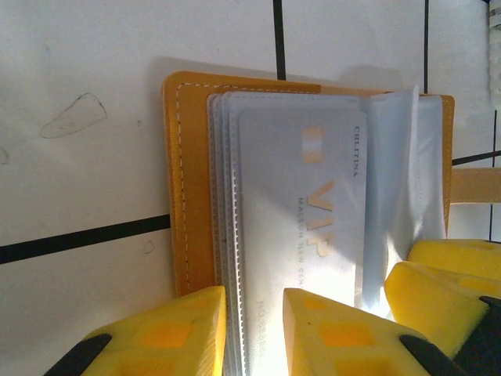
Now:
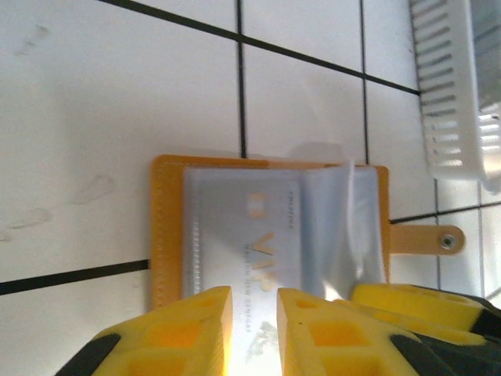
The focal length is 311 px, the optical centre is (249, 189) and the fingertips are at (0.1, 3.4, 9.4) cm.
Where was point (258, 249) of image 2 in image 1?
[315, 204]
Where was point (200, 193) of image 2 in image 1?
[239, 128]
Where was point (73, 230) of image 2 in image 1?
[52, 177]
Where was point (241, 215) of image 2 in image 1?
[293, 158]
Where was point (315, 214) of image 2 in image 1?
[377, 155]
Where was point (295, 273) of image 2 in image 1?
[359, 233]
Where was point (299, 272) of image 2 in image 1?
[363, 231]
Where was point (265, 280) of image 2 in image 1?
[322, 242]
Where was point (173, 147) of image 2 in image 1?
[191, 63]
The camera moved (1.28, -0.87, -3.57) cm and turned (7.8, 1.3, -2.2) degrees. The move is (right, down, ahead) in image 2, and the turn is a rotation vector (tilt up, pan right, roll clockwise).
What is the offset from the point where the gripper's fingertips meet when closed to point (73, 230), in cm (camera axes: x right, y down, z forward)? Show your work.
Match in image 1: (52, 177)
Lens distortion: small
With the camera's turn undone = (52, 177) rotated by (-7.8, -1.3, 2.2) degrees = (41, 212)
Disparity in x = 41 - 73 = -32 px
Pixels from centre = 41 - 249 = -208 px
Depth = (focal length * move right - pixels from centre * move ahead) / disparity = (311 * 1.28 - (-208) * (-3.57)) / (-32) = (398.08 - 742.56) / (-32) = -344.48 / (-32) = 10.8 cm
Right of the camera = (x - centre x) * depth / focal length = (73 - 249) * 10.8 / 311 = -6.1 cm
Down from the camera = (y - centre y) * depth / focal length = (230 - 189) * 10.8 / 311 = 1.4 cm
From the fingertips = (right, down, depth) - fingertips = (-6.1, 1.4, 10.8) - (0.1, 3.4, 9.4) = (-6.2, -2.0, 1.4) cm
Would closing now pinch that exact spot? no
